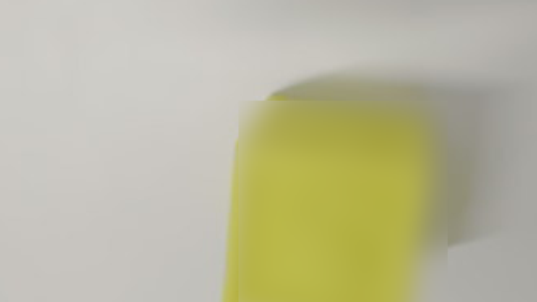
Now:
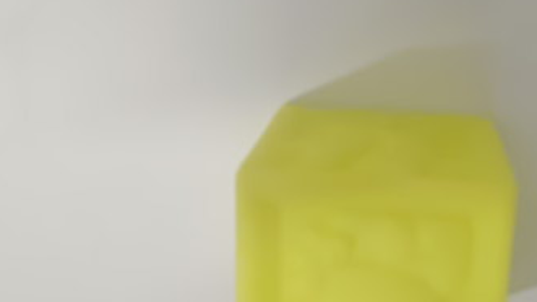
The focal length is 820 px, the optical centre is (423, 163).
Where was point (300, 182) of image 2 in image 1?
[278, 159]
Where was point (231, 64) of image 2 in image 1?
[232, 63]
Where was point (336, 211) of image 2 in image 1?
[301, 181]
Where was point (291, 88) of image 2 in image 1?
[276, 86]
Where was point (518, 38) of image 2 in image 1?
[448, 64]
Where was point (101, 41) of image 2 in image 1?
[135, 38]
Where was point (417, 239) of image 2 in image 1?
[355, 205]
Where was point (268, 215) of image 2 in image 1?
[253, 179]
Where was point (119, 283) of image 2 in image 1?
[133, 221]
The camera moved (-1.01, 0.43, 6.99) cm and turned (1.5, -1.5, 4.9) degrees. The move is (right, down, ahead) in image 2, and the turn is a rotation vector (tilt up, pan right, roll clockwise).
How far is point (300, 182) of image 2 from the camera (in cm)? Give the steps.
Same point in image 1: (278, 159)
Lens distortion: small
With the camera's turn undone = (278, 159) rotated by (-1.5, 1.5, -4.9) degrees = (301, 192)
Parallax in y = 192 - 182 = 10 px
Pixels from centre = 192 - 163 = 29 px
Depth = (focal length · move down - pixels from centre · move ahead) / parallax = (820 · 0.43 - 29 · 6.99) / 10 = (352.6 - 202.71) / 10 = 149.89 / 10 = 15.0 cm
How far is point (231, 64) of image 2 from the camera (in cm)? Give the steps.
Same point in image 1: (232, 63)
Lens distortion: small
With the camera's turn undone = (232, 63) rotated by (-1.5, 1.5, -4.9) degrees = (248, 101)
Parallax in y = 101 - 64 = 37 px
Pixels from centre = 101 - 163 = -62 px
Depth = (focal length · move down - pixels from centre · move ahead) / parallax = (820 · 0.43 - (-62) · 6.99) / 37 = (352.6 - (-433.38)) / 37 = 785.98 / 37 = 21.2 cm
